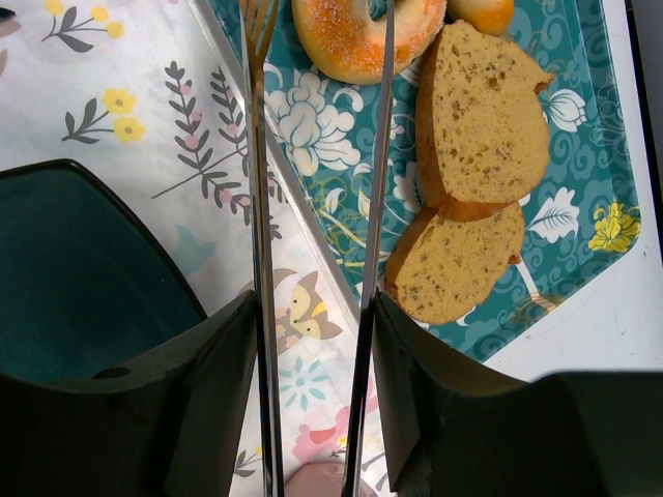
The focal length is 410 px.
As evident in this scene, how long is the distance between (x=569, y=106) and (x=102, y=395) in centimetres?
36.8

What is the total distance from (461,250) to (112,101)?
8.88 inches

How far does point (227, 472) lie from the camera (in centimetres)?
10.7

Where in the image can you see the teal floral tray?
(580, 136)

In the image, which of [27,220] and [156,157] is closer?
[27,220]

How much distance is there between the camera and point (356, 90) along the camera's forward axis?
0.822ft

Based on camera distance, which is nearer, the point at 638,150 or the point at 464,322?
the point at 464,322

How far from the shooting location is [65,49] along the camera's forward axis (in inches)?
7.76

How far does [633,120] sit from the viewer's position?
1.146 feet

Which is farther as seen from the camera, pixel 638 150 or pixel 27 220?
pixel 638 150

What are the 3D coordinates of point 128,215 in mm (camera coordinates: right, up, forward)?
(-102, 19, 203)

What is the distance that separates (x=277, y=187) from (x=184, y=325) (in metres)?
0.096

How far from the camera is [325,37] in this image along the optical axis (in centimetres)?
21.0

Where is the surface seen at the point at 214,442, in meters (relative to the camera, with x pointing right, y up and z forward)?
(-0.027, -0.044, 0.093)

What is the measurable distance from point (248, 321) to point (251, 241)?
127 mm

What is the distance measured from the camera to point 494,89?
248 millimetres

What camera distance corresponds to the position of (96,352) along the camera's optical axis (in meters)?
0.212

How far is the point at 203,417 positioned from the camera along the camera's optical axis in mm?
85
